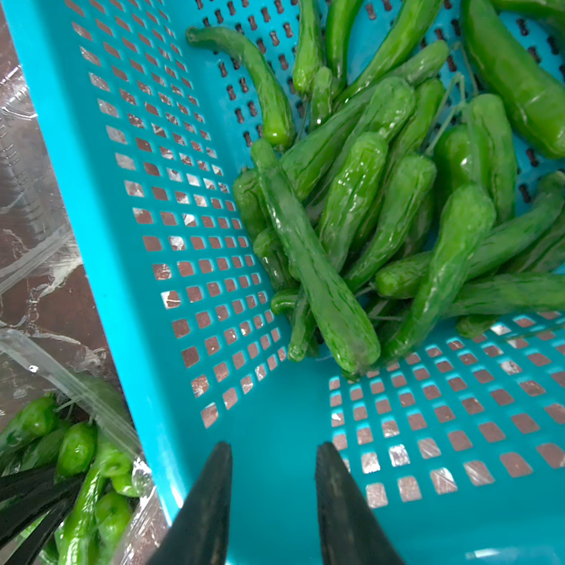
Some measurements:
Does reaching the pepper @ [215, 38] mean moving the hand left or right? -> left
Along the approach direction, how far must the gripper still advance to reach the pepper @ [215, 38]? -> 169 mm
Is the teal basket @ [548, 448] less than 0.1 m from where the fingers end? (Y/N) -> Y
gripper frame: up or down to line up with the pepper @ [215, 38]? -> up
